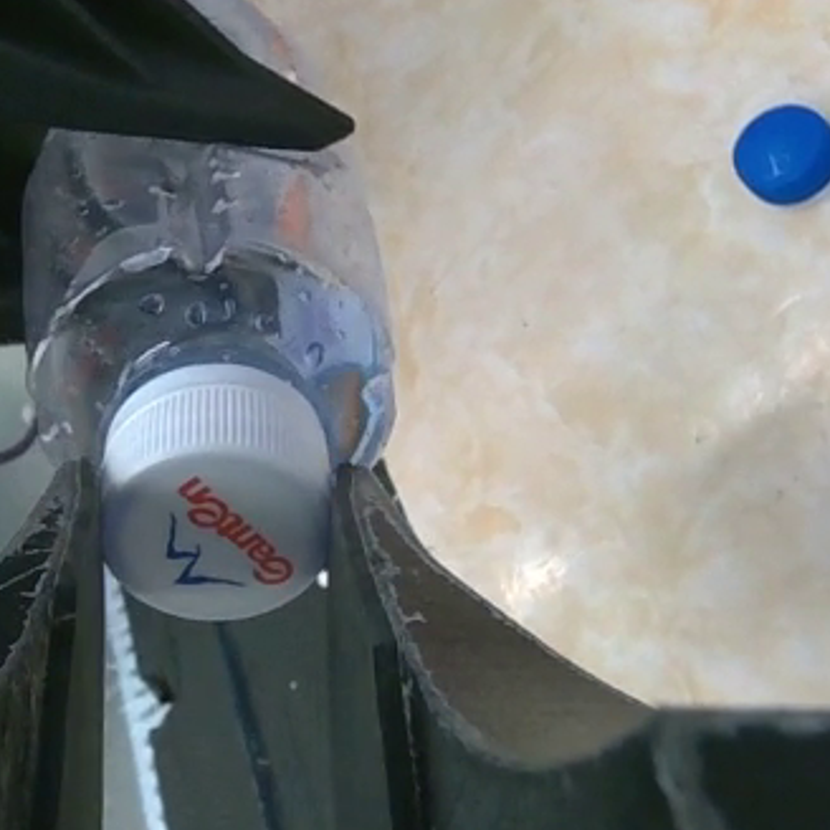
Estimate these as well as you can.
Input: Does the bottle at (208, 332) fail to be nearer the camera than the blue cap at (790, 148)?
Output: No
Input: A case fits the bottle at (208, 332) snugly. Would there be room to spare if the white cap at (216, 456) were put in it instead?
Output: Yes
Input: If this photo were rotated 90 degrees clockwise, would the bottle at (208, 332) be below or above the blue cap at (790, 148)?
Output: Above
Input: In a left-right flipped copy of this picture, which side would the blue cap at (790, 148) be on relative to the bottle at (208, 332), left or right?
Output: Left
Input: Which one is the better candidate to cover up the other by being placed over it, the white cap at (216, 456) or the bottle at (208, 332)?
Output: The bottle
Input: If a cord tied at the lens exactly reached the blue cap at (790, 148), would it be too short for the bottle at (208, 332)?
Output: No
